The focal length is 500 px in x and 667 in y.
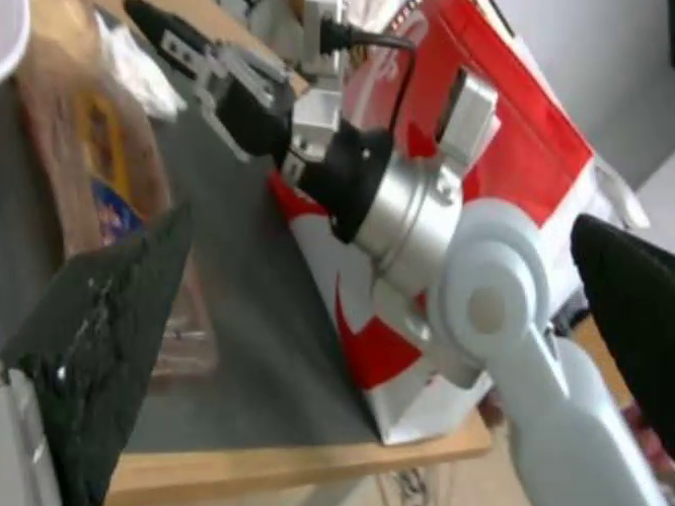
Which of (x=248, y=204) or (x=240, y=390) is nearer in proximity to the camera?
(x=240, y=390)

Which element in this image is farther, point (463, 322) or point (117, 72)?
point (117, 72)

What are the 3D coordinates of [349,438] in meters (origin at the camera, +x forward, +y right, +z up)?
(0.431, 0.010, -0.120)

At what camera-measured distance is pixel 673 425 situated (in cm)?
9.3

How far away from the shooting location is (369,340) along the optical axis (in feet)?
1.55

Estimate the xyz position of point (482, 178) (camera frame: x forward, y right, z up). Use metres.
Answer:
(0.412, 0.122, 0.047)

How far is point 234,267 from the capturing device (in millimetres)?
428

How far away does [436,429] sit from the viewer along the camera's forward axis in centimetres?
52.9

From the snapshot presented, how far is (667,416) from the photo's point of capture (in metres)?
0.09

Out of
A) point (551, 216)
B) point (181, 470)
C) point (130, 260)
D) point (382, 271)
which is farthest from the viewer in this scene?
point (551, 216)

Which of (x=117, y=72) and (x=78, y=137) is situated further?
(x=117, y=72)

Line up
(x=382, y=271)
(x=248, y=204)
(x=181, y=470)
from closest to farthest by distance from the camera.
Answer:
(x=181, y=470), (x=382, y=271), (x=248, y=204)

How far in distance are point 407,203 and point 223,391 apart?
157 millimetres

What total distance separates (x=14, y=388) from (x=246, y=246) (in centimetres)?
39.0

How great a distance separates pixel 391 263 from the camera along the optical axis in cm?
34.0

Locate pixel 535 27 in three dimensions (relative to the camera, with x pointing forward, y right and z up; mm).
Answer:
(4371, 1792, 1530)

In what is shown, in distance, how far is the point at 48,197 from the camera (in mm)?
333

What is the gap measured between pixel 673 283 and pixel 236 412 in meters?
0.29

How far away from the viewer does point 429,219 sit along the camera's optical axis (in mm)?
328

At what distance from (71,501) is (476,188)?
0.38m

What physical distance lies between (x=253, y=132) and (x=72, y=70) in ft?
0.49

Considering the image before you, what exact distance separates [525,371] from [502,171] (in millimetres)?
142

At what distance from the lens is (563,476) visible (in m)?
0.31
